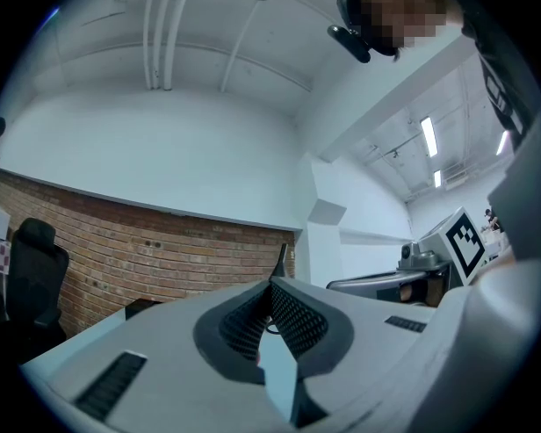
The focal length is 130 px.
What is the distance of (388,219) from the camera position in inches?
88.55

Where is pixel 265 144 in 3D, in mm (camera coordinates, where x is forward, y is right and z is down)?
(1225, -48, -726)

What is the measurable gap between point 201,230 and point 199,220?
7.1cm

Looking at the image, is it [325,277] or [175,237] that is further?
[325,277]

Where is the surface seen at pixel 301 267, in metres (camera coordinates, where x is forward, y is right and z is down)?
(1.030, 0.255, 0.419)

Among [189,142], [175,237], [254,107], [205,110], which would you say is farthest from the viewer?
[254,107]

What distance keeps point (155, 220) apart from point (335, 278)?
146.8 cm

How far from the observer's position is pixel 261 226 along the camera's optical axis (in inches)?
38.41

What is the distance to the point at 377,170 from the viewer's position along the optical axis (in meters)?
2.55

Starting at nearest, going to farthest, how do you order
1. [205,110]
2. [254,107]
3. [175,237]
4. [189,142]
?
[175,237], [189,142], [205,110], [254,107]

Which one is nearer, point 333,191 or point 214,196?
point 214,196

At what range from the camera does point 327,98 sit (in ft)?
3.57

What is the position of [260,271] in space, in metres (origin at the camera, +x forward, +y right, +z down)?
(0.952, -0.076, 0.418)

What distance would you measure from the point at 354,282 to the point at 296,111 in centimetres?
220.7

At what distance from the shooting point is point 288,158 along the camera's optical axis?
1.32m

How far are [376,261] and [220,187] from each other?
7.990 feet

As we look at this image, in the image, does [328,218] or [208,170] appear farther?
[328,218]

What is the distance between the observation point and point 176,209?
27.56 inches

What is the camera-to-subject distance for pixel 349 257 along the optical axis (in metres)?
1.46

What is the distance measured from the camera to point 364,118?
0.77m

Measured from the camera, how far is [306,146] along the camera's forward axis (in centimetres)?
139.8

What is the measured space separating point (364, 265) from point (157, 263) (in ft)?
7.45

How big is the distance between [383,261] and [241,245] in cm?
249.1
